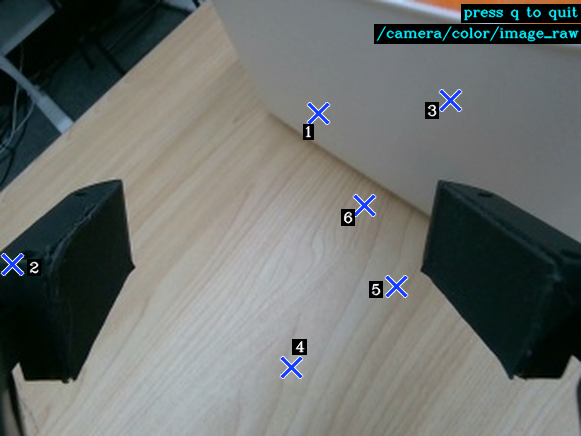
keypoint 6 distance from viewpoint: 27.0 centimeters
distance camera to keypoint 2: 6.2 centimeters
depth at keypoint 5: 23.8 centimeters
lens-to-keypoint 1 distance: 24.7 centimeters
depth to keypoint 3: 15.0 centimeters
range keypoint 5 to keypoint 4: 7.8 centimeters
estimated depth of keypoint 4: 22.9 centimeters
